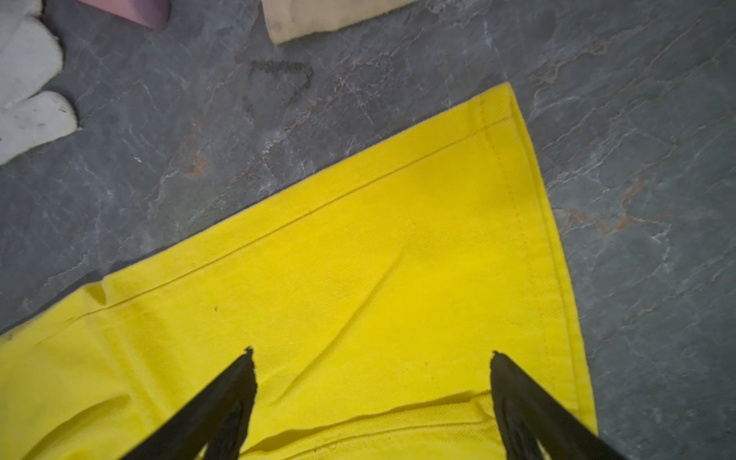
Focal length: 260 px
The big bright-yellow soft cloth trousers at (395, 269) sits 3in from the gripper's fingertips.
